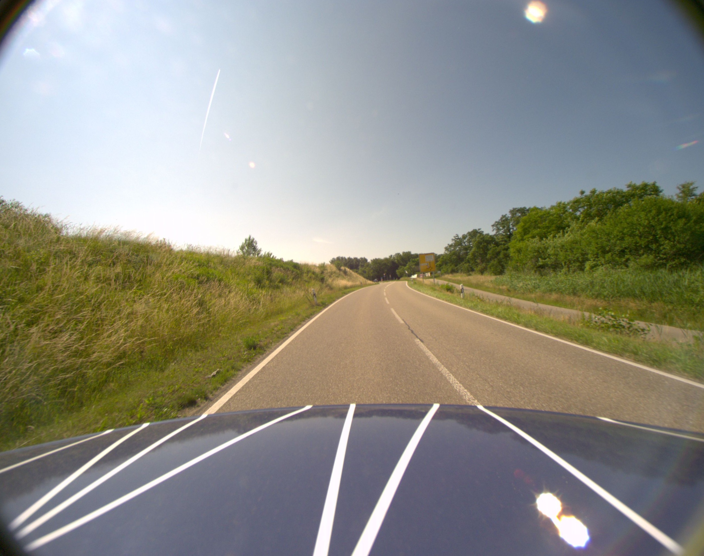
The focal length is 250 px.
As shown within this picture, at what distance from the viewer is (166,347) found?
5.39 m

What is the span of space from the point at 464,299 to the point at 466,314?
3.57 meters

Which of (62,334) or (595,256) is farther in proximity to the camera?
(595,256)

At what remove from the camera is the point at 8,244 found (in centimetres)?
667

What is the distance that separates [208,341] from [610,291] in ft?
68.7

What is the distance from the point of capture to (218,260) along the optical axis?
17262mm

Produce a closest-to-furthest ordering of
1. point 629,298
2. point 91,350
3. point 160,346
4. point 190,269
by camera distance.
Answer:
point 91,350 < point 160,346 < point 190,269 < point 629,298

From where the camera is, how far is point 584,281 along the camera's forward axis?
16930 mm

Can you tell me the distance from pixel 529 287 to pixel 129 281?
28723 mm

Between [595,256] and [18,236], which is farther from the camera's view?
[595,256]

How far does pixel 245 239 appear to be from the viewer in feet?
156

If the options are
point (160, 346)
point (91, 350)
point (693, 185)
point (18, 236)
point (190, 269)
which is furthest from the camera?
point (693, 185)

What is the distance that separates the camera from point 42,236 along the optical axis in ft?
26.5

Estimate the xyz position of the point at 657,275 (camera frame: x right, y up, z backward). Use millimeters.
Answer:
(16366, 274, -13297)

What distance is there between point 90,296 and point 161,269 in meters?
6.02

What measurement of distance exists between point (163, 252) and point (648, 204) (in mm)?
29703

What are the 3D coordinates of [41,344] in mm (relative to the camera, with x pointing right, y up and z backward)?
(-5908, -1201, -4691)

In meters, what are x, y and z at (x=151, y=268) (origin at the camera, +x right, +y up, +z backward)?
(-8.55, 0.50, -10.45)

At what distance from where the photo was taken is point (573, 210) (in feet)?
119

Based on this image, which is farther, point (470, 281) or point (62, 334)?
point (470, 281)

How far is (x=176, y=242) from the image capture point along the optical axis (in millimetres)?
15314

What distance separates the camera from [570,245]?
22.3 metres

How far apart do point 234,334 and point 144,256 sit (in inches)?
262
